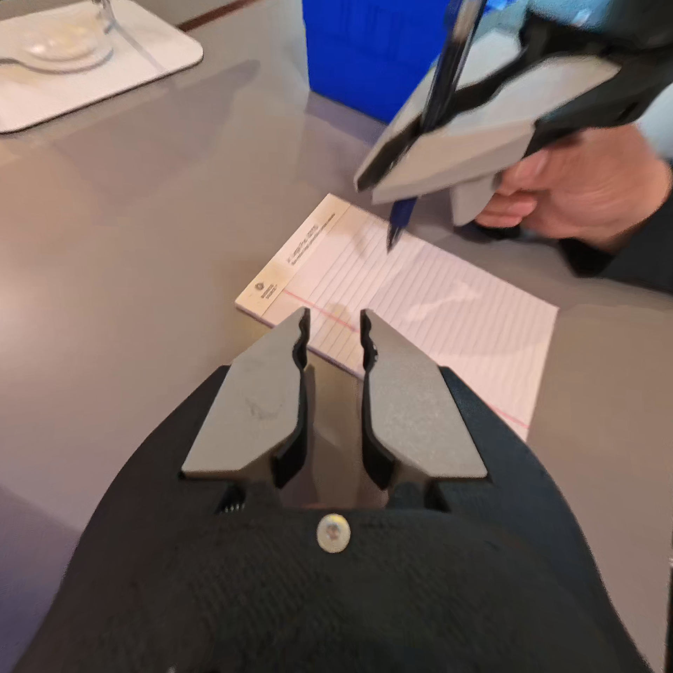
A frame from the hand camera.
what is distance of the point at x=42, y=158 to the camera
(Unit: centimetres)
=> 22.9 centimetres
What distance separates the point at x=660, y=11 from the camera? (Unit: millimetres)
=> 113 millimetres
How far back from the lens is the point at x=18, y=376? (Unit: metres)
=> 0.162 metres
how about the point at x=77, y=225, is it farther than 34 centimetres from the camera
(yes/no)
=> no
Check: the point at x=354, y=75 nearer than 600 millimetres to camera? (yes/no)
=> yes
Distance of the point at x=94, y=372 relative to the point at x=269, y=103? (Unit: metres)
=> 0.298 metres
